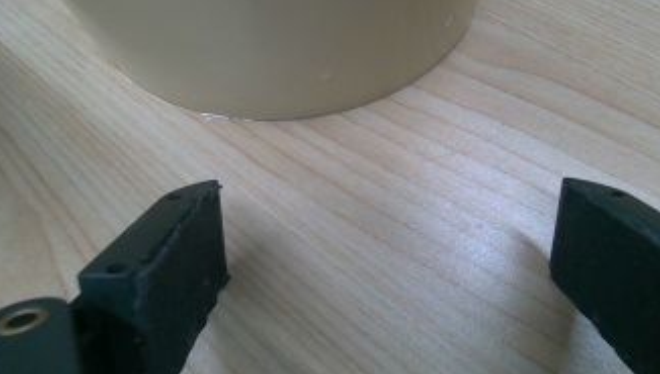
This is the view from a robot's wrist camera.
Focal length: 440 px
### Where along the depth axis is the vessel at column 276, row 21, counting from the camera?
9.2 cm

### Find the depth of the spot at pixel column 507, row 79.
12.6 cm

### What's the range from the camera to the spot at pixel column 588, row 300?
7.8 cm

